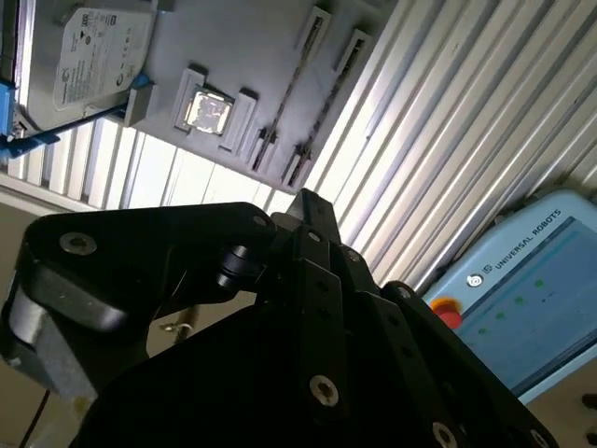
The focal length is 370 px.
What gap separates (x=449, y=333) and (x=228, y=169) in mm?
299

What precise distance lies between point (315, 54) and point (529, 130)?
0.214 m

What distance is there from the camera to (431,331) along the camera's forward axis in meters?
0.100

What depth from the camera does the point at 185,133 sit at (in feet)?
1.118

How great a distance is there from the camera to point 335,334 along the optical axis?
7.7 cm

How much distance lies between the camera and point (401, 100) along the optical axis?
1.094ft

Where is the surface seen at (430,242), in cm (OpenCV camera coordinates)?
(14.6, 2.1, 40.6)

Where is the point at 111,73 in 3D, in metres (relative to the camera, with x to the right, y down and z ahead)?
(-0.134, -0.108, 0.262)

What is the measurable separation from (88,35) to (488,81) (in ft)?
1.029

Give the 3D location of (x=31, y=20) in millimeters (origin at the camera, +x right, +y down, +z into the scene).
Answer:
(-126, -96, 173)

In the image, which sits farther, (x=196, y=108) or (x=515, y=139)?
(x=515, y=139)

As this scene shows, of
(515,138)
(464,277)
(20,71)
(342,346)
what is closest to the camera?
(342,346)

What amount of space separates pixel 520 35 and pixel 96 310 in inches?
14.65

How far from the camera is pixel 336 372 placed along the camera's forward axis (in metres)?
0.068

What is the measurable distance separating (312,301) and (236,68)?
0.281 metres

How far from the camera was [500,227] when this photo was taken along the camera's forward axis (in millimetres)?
365

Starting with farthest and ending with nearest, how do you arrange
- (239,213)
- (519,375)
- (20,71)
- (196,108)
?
(519,375), (196,108), (20,71), (239,213)

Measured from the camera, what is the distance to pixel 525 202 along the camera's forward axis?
0.378 m

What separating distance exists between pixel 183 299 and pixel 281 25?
27.1cm

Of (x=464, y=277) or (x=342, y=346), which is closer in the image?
(x=342, y=346)

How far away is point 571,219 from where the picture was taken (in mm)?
355

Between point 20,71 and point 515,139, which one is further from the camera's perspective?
point 515,139

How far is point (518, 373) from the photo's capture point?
18.38 inches
